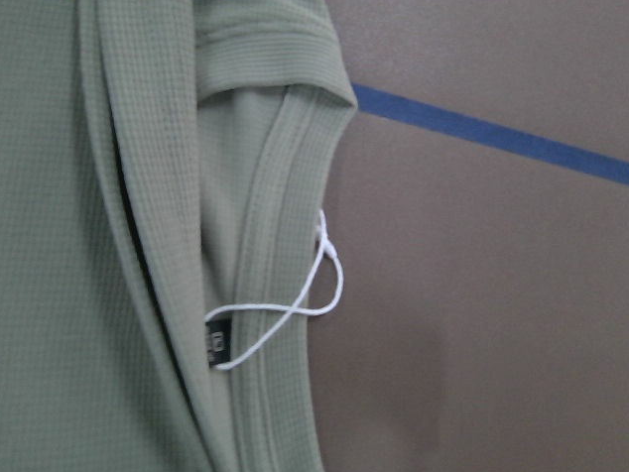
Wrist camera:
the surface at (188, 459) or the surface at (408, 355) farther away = The surface at (408, 355)
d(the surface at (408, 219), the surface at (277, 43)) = 8 cm
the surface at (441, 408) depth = 17 cm
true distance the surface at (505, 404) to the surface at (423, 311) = 5 cm
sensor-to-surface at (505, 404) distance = 18 cm
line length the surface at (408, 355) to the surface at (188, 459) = 8 cm
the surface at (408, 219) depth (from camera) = 17 cm
